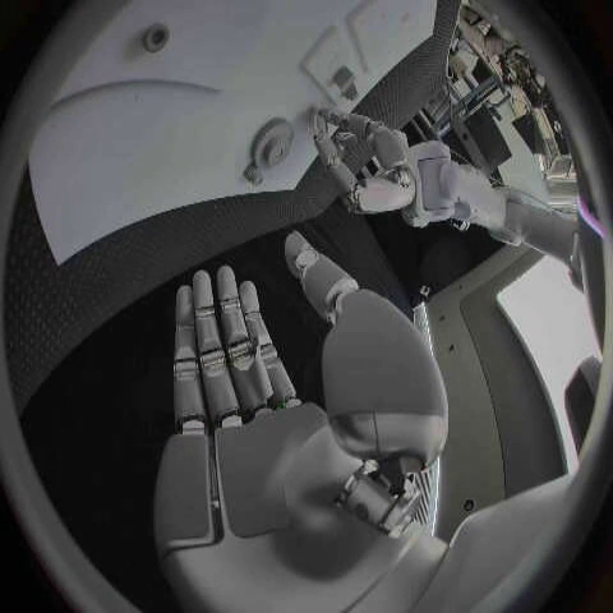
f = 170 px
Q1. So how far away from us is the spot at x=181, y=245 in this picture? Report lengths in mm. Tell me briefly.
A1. The depth of the spot at x=181, y=245 is 203 mm.

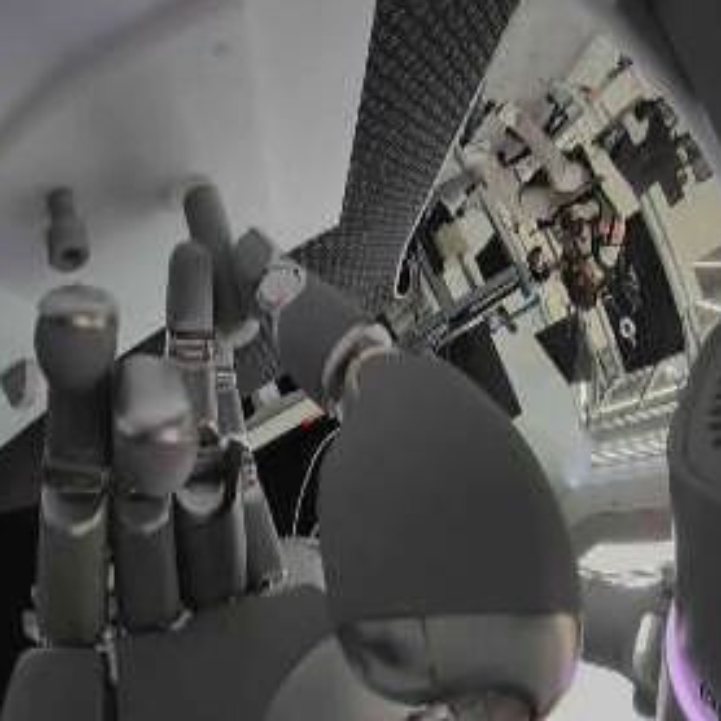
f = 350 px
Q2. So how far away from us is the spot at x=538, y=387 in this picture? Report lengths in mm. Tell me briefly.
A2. The depth of the spot at x=538, y=387 is 3603 mm.

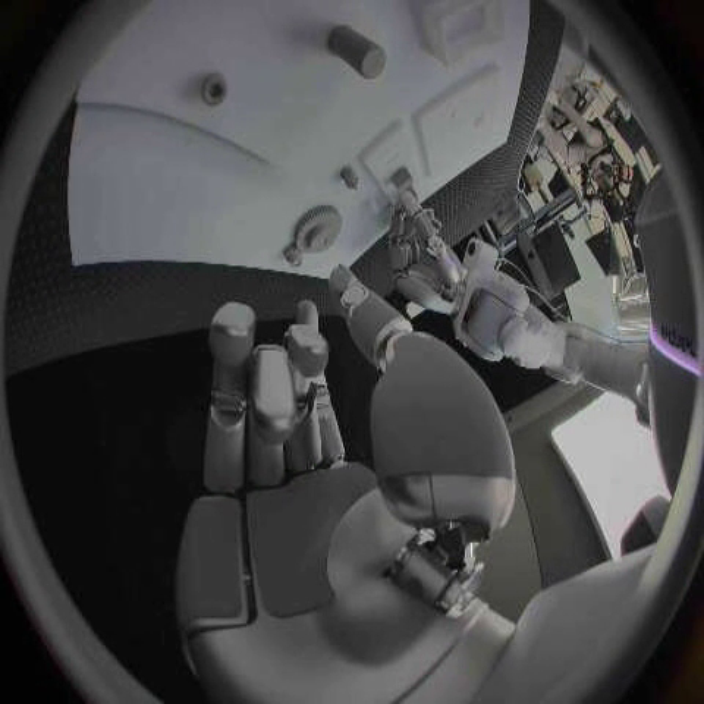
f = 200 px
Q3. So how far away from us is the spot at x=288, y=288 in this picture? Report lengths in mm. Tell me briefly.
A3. The depth of the spot at x=288, y=288 is 314 mm.

